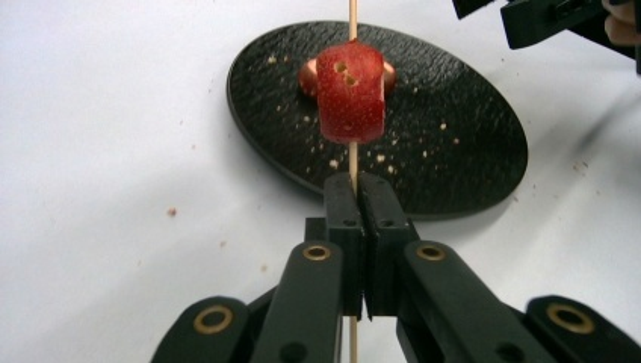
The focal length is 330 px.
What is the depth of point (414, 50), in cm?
29.0
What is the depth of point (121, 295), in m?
0.139
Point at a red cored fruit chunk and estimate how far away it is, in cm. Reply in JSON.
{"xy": [349, 97], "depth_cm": 8.0}
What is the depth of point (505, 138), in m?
0.228
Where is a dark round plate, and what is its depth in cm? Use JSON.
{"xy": [448, 155], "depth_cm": 21.8}
